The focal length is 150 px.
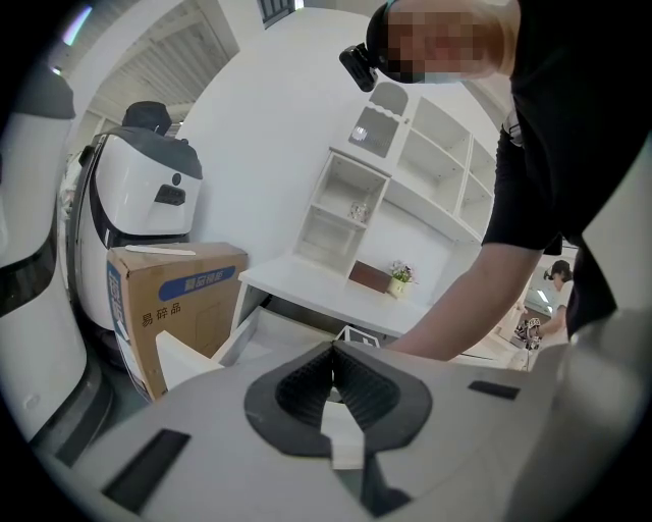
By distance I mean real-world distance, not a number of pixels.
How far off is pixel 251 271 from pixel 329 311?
0.20 meters

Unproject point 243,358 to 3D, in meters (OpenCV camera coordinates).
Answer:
(-0.202, 0.229, 0.307)

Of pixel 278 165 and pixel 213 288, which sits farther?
pixel 278 165

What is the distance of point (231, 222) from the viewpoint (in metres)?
0.84

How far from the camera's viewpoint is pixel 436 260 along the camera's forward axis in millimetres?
923

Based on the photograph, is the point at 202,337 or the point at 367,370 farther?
the point at 202,337

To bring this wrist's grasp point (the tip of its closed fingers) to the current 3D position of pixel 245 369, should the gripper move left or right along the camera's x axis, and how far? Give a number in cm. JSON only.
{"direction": "left", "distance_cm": 5.2}

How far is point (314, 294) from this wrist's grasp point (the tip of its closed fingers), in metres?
0.25

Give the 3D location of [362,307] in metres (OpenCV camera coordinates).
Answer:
(0.092, 0.121, 0.403)

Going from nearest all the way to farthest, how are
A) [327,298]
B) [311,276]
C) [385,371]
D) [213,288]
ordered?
1. [385,371]
2. [327,298]
3. [311,276]
4. [213,288]

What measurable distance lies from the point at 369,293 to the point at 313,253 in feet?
1.31

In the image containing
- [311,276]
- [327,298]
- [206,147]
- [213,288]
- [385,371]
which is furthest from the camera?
[206,147]

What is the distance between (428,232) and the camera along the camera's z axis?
893 mm

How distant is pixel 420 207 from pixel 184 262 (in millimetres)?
1048

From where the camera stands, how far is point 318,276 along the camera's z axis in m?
0.54

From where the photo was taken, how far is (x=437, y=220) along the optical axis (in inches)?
30.10

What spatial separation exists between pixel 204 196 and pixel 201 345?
88.9cm

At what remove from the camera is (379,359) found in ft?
0.25

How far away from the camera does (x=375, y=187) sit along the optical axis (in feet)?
2.38

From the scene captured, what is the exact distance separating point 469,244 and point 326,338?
3.361ft

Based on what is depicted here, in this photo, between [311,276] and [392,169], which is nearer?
[311,276]

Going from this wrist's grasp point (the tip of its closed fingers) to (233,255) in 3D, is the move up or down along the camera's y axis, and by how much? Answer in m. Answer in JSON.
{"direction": "up", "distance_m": 0.089}

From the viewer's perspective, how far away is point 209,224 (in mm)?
832

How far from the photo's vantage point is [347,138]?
0.56 metres

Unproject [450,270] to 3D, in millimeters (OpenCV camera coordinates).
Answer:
(814, 50, 864)

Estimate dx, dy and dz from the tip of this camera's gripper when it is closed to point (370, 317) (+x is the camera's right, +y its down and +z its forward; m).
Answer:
(0.093, 0.077, 0.240)

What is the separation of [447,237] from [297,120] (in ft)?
4.08
